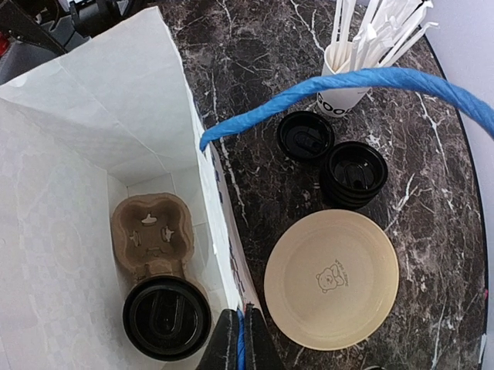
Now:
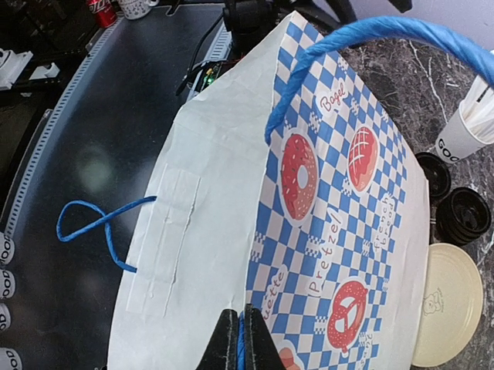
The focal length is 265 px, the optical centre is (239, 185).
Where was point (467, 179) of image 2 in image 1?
[363, 131]
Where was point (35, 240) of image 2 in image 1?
out of view
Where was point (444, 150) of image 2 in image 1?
[324, 104]
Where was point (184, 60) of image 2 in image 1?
hidden
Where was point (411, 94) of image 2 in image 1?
[287, 52]
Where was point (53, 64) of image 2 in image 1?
out of view
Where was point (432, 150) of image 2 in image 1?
[313, 107]
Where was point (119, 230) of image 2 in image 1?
hidden
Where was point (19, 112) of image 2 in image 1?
out of view
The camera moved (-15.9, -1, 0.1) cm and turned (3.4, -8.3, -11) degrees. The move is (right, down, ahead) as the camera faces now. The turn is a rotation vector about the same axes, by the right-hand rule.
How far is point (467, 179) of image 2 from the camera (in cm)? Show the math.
Same point in image 1: (363, 131)
Lens distortion: too large to triangulate
Depth by eye: about 38.0 cm
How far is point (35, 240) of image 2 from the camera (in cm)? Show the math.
Same point in image 1: out of view, so can't triangulate
Depth by eye: about 42.2 cm
